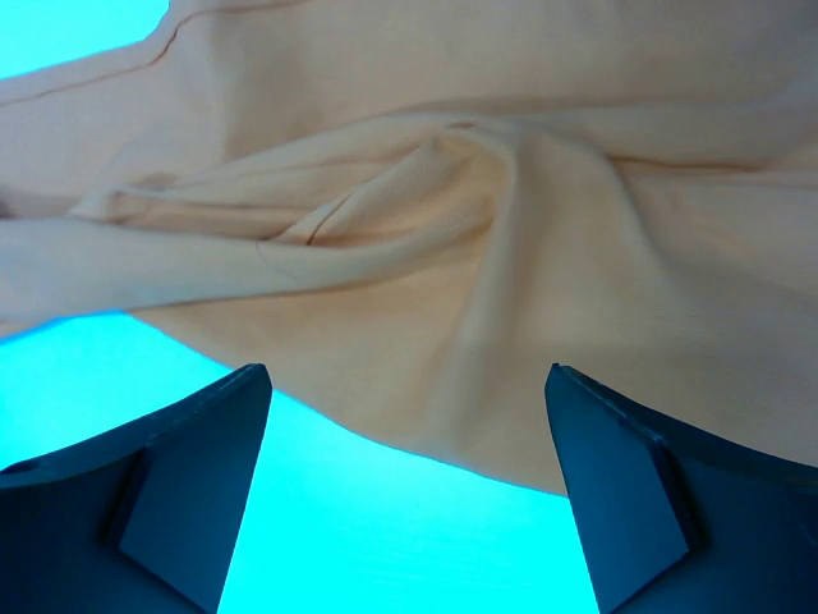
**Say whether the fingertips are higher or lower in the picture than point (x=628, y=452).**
higher

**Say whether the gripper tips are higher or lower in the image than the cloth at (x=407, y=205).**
lower

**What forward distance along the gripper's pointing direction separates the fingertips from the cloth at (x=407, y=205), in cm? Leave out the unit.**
17.2

